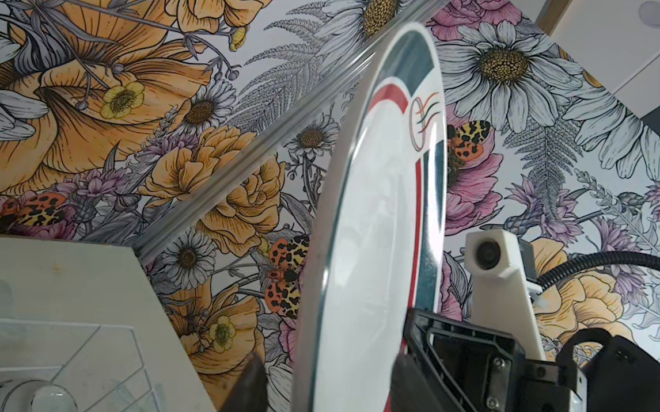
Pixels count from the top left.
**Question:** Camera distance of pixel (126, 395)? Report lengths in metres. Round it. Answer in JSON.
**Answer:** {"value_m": 0.58}

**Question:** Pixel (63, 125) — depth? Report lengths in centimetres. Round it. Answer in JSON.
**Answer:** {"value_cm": 49}

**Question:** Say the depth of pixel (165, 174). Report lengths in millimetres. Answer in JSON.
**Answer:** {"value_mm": 728}

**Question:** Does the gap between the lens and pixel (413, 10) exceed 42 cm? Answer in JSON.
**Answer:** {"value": true}

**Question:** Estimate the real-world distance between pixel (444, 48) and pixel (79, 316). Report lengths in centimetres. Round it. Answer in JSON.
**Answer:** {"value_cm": 81}

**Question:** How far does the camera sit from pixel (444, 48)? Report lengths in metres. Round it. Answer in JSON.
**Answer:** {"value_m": 0.82}

